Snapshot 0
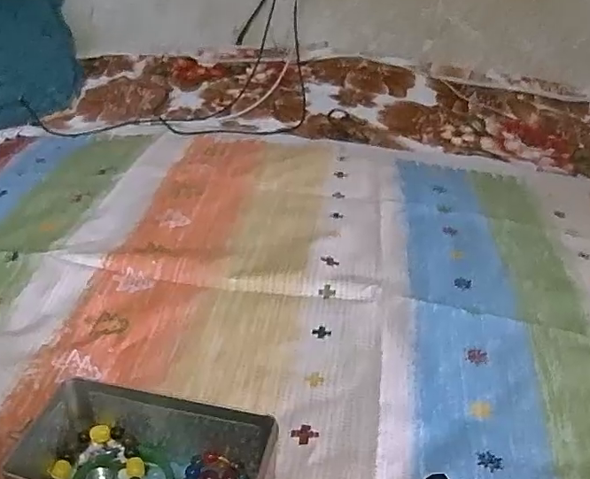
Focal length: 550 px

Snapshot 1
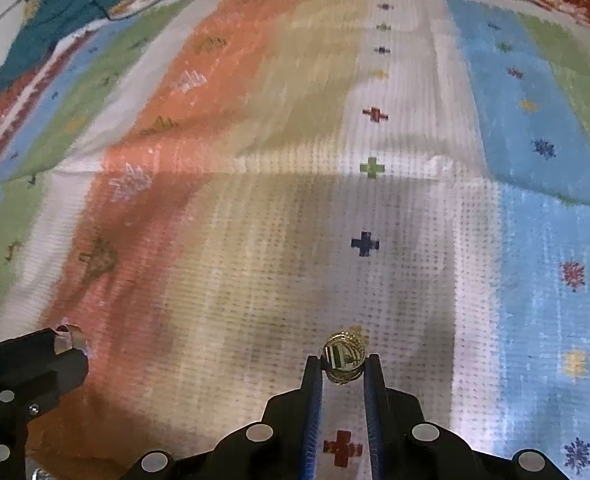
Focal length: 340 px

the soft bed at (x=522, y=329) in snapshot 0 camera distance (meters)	0.500
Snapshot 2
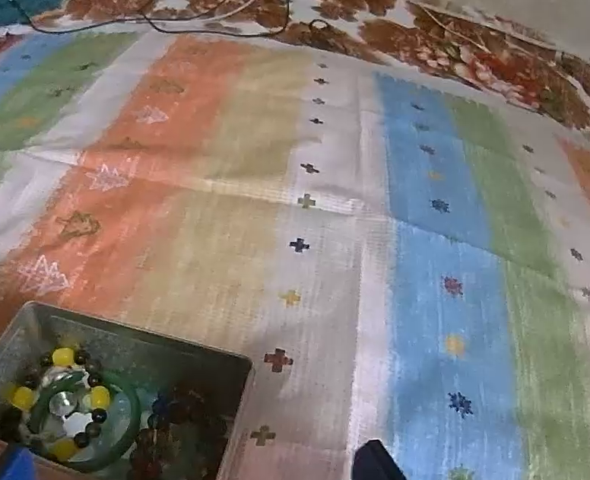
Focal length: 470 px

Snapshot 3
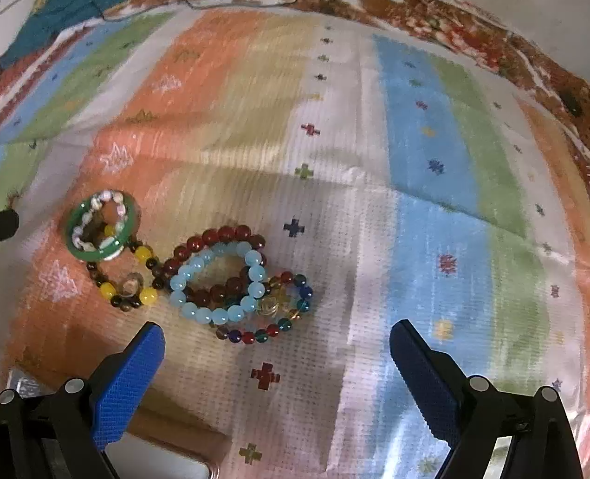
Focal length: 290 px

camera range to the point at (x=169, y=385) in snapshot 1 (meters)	0.179
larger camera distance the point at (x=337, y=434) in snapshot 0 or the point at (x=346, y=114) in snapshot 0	point at (x=346, y=114) in snapshot 0
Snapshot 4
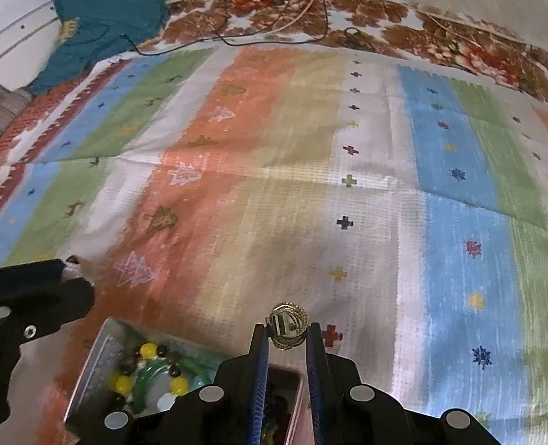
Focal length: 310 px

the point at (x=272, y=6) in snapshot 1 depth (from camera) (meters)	0.384
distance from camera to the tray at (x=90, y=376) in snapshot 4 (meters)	0.166
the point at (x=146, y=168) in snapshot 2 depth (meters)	0.449
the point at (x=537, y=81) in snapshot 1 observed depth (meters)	0.268
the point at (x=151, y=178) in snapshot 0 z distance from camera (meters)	0.739
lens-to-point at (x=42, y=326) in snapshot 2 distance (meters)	0.253
